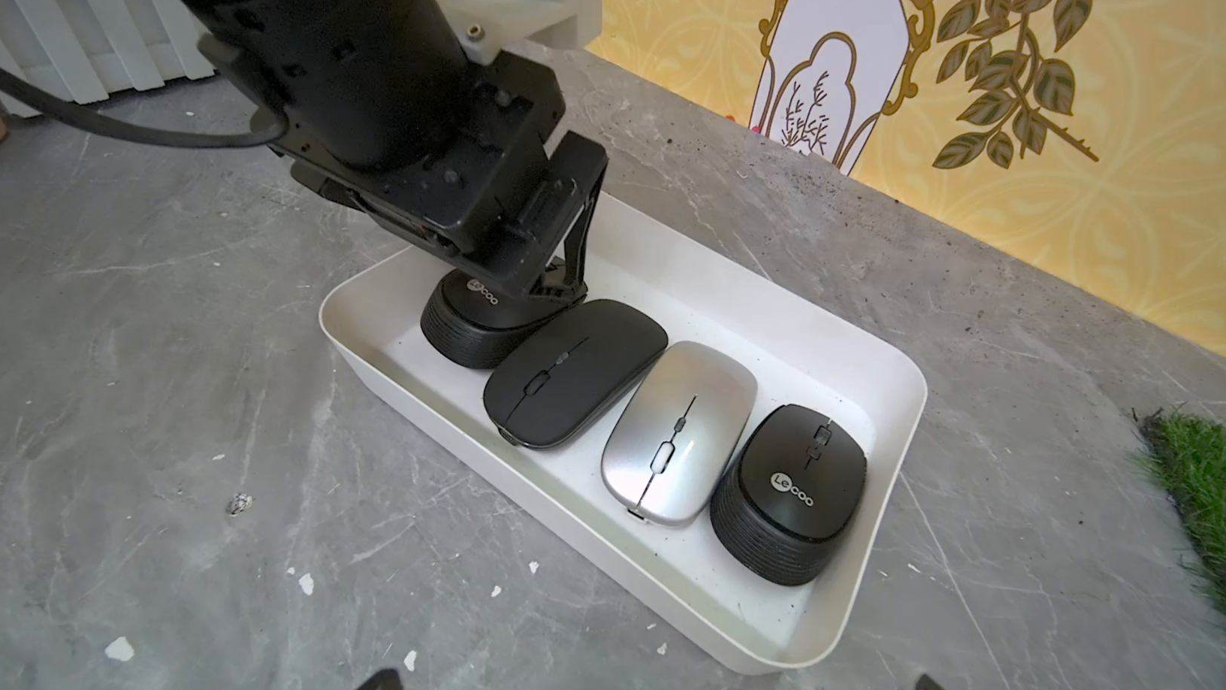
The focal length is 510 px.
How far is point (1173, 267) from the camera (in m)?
0.448
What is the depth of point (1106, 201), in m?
0.448
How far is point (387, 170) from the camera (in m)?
0.179
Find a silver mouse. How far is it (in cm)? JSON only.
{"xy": [678, 431], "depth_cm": 25.3}
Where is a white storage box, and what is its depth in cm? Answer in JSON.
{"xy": [764, 616], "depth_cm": 22.5}
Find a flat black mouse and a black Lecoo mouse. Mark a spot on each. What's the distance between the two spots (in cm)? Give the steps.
Flat black mouse: at (576, 373), depth ≈ 27.3 cm
Black Lecoo mouse: at (479, 326), depth ≈ 26.9 cm
Offset in the image plane ≈ 5.6 cm
Depth offset = 27.3 - 26.9 = 0.4 cm
Distance = √(offset in the image plane² + depth offset²) = √(5.6² + 0.4²) = 5.6 cm
